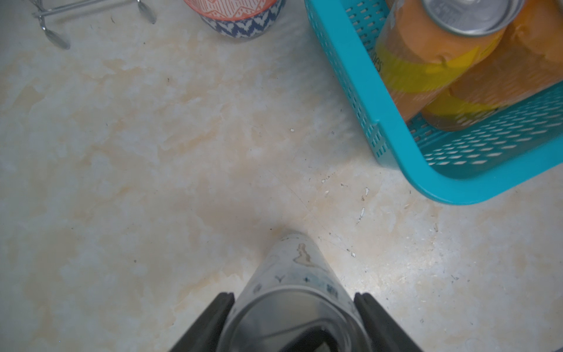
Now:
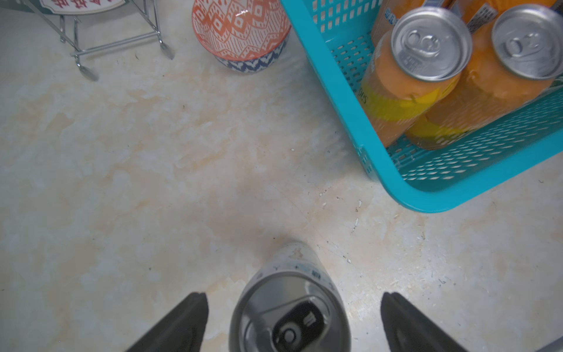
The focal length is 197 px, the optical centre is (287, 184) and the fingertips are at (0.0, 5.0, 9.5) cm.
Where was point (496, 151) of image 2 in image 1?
[539, 130]
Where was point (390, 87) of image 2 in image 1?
[415, 47]
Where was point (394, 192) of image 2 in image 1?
[414, 177]
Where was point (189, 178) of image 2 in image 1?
[176, 161]
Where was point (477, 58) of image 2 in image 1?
[529, 8]
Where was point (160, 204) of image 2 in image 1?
[145, 190]
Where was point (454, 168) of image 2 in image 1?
[484, 151]
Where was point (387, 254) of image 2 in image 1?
[396, 248]
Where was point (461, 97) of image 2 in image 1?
[499, 63]
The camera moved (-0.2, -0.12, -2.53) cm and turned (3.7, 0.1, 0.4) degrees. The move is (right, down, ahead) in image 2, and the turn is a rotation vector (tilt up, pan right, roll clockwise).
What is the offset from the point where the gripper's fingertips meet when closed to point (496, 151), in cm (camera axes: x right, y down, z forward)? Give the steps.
In image 1: (539, 130)
Lens distortion: small
Corrected for the turn = (539, 130) rotated by (-3.7, -0.1, -0.4) degrees = (534, 142)
Parallax in x = 534 - 496 = 38 px
Pixels from centre = 534 - 287 = 247 px
Depth = (focal length * move right - pixels from centre * move ahead) / parallax = (197 * (-0.2) - 247 * (-2.53)) / 38 = (-39.4 - (-624.91)) / 38 = 585.51 / 38 = 15.4 cm
Right of the camera = (x - centre x) * depth / focal length = (496 - 287) * 15.4 / 197 = 16.3 cm
Down from the camera = (y - centre y) * depth / focal length = (151 - 184) * 15.4 / 197 = -2.6 cm
Offset = (right, down, depth) - fingertips = (16.3, -2.6, 15.4) - (0.0, 5.0, 9.5) = (16.3, -7.6, 5.9) cm
Would the fingertips close on that exact spot? no
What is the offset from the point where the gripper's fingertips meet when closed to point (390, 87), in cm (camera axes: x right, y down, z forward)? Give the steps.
In image 1: (415, 47)
Lens distortion: small
Corrected for the turn = (415, 47) rotated by (-3.7, -0.1, -0.4) degrees = (408, 64)
Parallax in y = 64 - 87 = -23 px
Pixels from centre = 64 - 184 = -120 px
Depth = (focal length * move down - pixels from centre * move ahead) / parallax = (197 * (-0.12) - (-120) * (-2.53)) / (-23) = (-23.64 - 303.6) / (-23) = -327.24 / (-23) = 14.2 cm
Right of the camera: about 7.4 cm
Down from the camera: about -6.6 cm
Offset = (right, down, depth) - fingertips = (7.4, -6.6, 14.2) - (0.0, 5.0, 9.5) = (7.4, -11.6, 4.7) cm
Would the fingertips close on that exact spot? no
